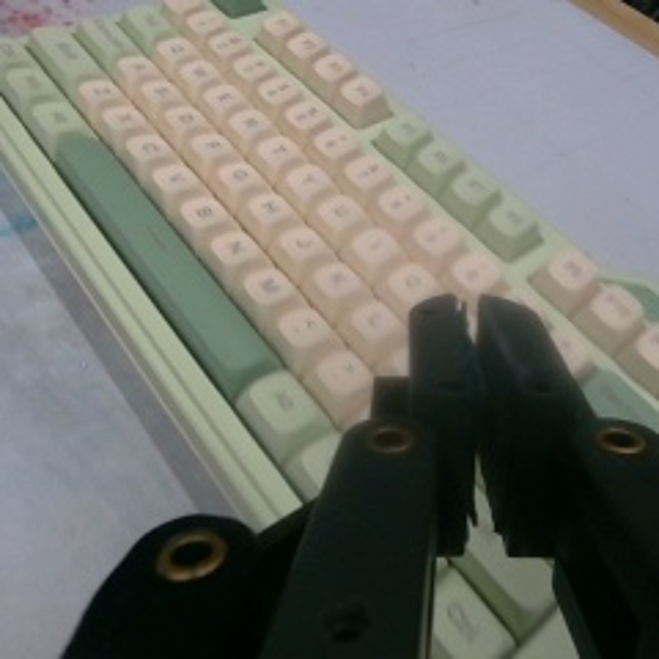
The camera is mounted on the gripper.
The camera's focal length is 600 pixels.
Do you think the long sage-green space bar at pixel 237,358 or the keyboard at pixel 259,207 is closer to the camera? The long sage-green space bar.
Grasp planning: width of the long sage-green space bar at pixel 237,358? 1.6 cm.
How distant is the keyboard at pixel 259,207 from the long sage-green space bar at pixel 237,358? 6.0 cm.
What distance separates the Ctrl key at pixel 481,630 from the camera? 13.4 cm.
